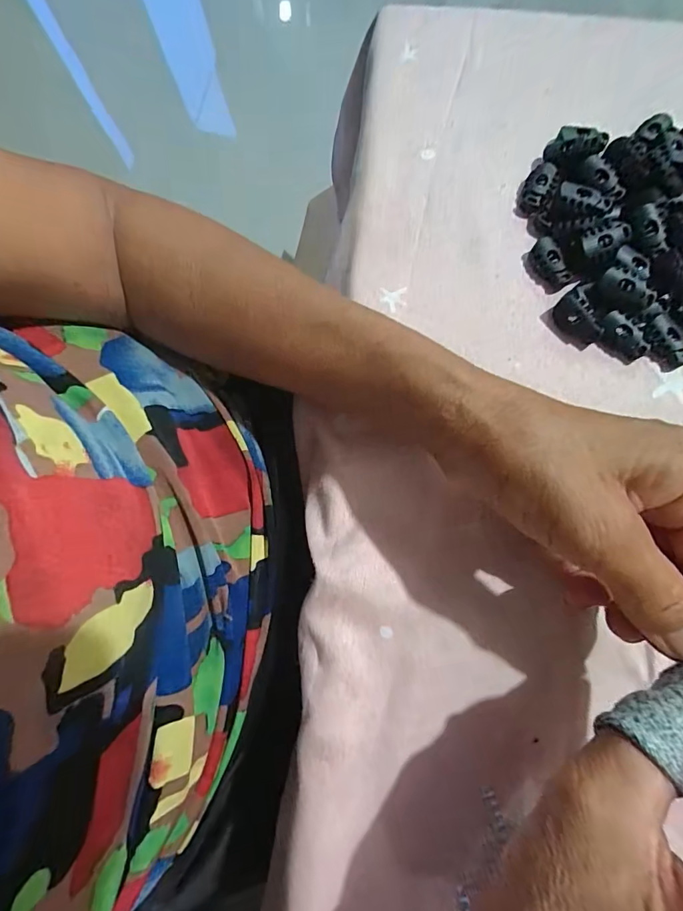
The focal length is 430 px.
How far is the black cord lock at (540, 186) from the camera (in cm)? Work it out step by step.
Endpoints: (555, 165), (517, 215)
Actual size ~ 3.6 cm
Apparent size = sqrt((555 - 517)**2 + (215 - 165)**2) = 63 px
Depth = focal length * actual size / apparent size = 430 * 3.6 / 63 = 24.6 cm
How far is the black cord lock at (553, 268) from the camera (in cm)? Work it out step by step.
Endpoints: (535, 240), (562, 288)
Actual size ~ 3.1 cm
Apparent size = sqrt((562 - 535)**2 + (288 - 240)**2) = 55 px
Depth = focal length * actual size / apparent size = 430 * 3.1 / 55 = 24.2 cm
